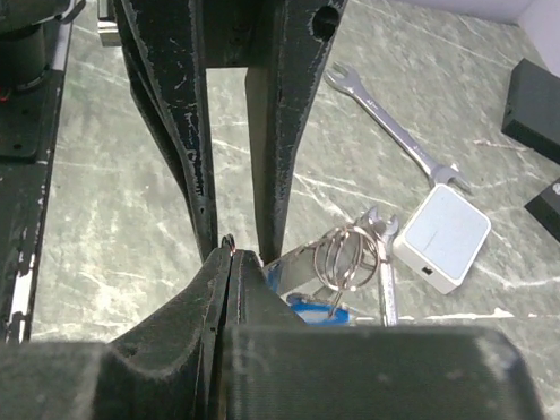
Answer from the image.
Estimate how far from the lens the surface at x=439, y=70 is. (Unit: centimeters) -> 68.7 cm.
Could you estimate how far the surface at x=57, y=58 is from the camera in centimeters? -> 47.9 cm.
Between the surface at x=186, y=15 and the surface at x=475, y=77, which is further from where the shot was taken? -> The surface at x=475, y=77.
